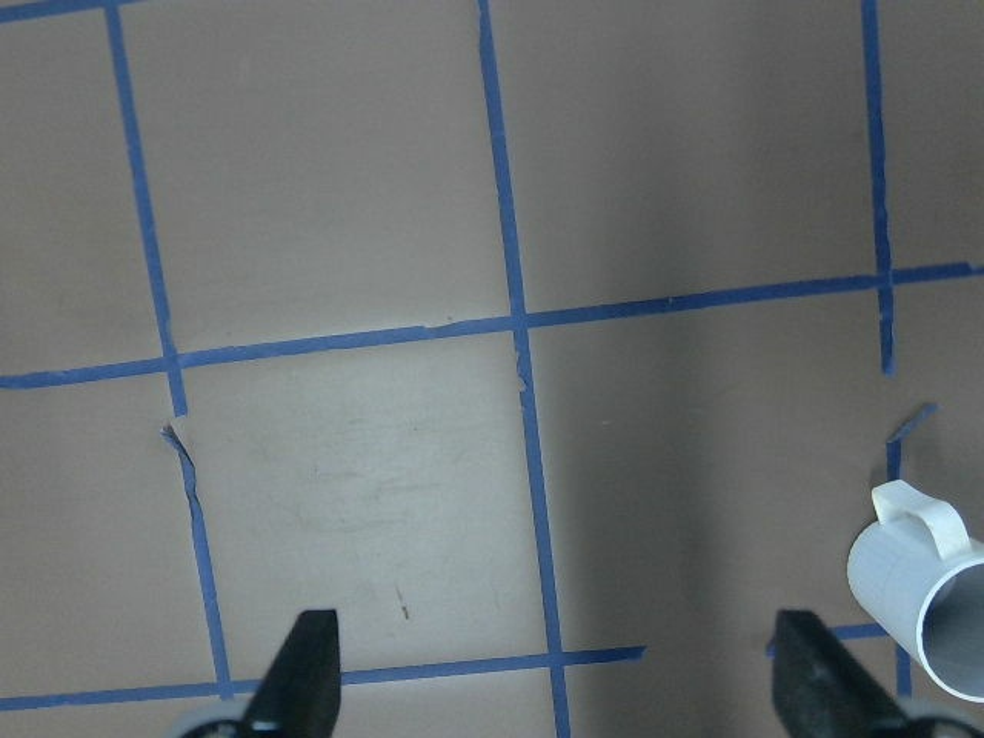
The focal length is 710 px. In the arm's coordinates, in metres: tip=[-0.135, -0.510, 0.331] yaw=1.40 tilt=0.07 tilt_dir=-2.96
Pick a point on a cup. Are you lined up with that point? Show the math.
Cup: at (914, 561)
Going straight down, the gripper lands at: (530, 432)
Offset right in the image ~ 0.223 m
Offset up in the image ~ -0.072 m
Image right, in the arm's axes = (cos(yaw), sin(yaw)) = (cos(1.40), sin(1.40)) = (0.170, 0.985)
Image up, in the arm's axes = (-sin(yaw), cos(yaw)) = (-0.985, 0.170)
Move = offset right * image right + offset up * image up = 0.223 * (0.170, 0.985) + (-0.072) * (-0.985, 0.170) = (0.109, 0.207) m
New position = tip + move = (-0.135, -0.510) + (0.109, 0.207) = (-0.026, -0.303) m
Distance to move = sqrt(0.109**2 + 0.207**2) = 0.234 m
Lined up (within 0.02 m)? 0.234 >= 0.02, so no
